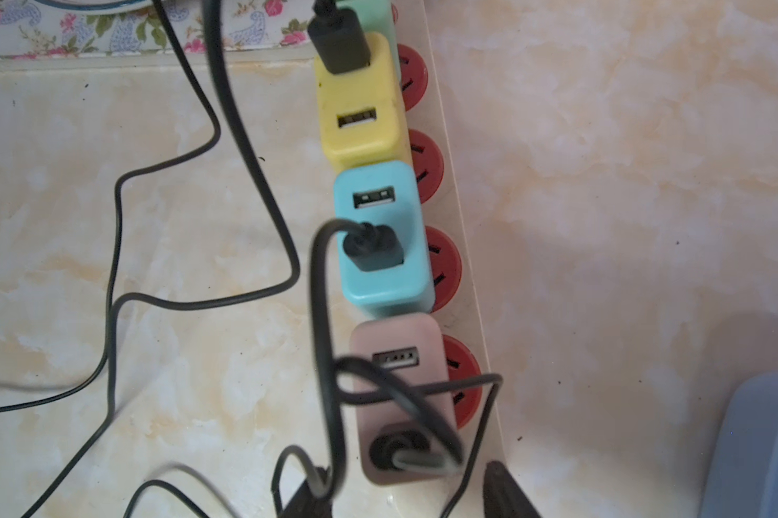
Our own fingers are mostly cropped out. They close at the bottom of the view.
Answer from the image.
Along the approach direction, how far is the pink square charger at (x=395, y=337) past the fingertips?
1.9cm.
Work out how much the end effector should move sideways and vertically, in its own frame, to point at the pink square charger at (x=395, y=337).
0.4cm to the left; 3.2cm up.
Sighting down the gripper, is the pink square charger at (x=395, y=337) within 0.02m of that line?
No.
